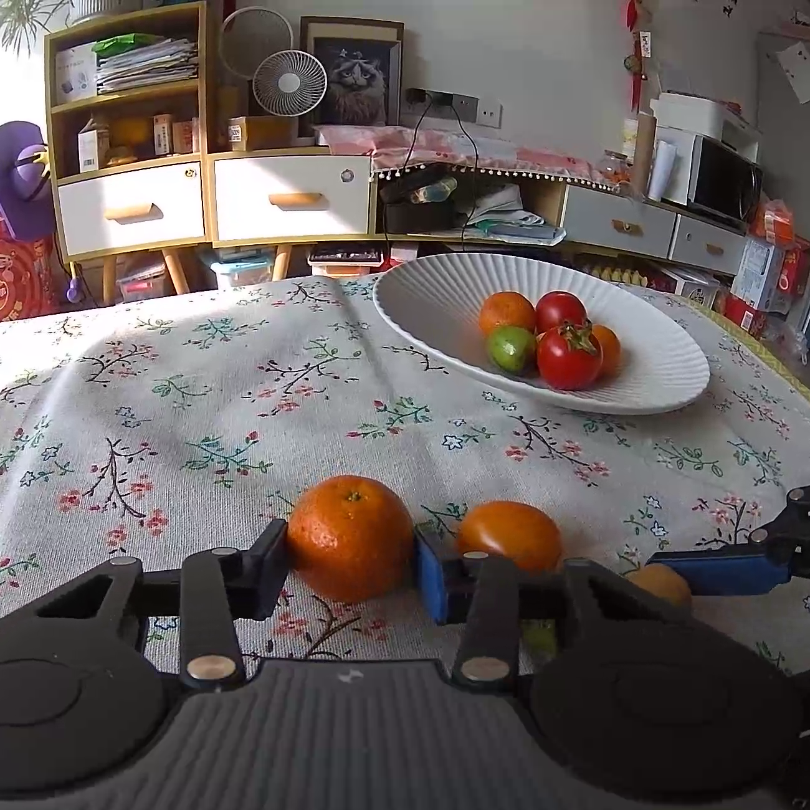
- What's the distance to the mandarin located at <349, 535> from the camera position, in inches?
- About 5.0 inches from the camera.
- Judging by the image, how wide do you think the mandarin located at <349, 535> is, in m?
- About 0.037 metres, judging by the image.
